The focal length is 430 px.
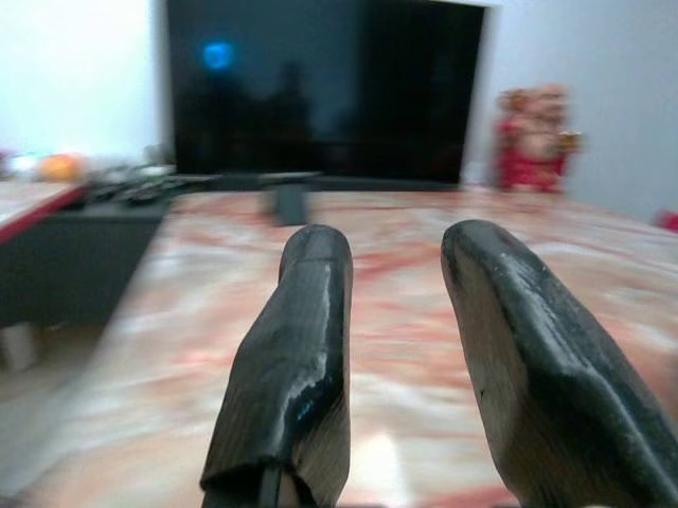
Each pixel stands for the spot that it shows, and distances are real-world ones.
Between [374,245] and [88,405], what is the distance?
377 millimetres

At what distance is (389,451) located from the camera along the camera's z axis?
23.0 cm

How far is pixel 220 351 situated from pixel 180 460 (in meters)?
0.104

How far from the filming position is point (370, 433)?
24.3cm

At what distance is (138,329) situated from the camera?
0.347 meters

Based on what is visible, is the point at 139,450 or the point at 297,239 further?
the point at 139,450

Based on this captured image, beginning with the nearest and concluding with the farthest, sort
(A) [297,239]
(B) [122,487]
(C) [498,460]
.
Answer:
(C) [498,460], (A) [297,239], (B) [122,487]

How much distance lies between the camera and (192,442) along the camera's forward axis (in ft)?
0.768

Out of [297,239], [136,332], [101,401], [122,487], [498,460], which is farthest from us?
[136,332]

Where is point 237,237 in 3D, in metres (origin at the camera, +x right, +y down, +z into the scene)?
(-0.135, -0.014, 0.573)

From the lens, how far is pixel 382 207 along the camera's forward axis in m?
0.797

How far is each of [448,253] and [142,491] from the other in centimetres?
20.0

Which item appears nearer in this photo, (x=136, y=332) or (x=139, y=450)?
(x=139, y=450)

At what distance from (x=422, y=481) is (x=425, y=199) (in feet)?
2.306

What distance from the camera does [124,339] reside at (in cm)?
33.3

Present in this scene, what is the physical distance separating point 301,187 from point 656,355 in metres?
0.490

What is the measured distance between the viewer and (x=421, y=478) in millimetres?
213

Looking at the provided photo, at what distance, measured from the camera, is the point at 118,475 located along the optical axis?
0.699 ft

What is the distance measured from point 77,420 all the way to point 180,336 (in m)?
0.101

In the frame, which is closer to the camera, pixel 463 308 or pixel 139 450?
pixel 463 308

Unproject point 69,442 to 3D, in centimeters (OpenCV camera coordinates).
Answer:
(-14.9, 10.9, 23.2)

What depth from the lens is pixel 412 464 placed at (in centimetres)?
22.2

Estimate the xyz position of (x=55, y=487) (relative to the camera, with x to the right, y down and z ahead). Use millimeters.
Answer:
(-139, 119, 207)
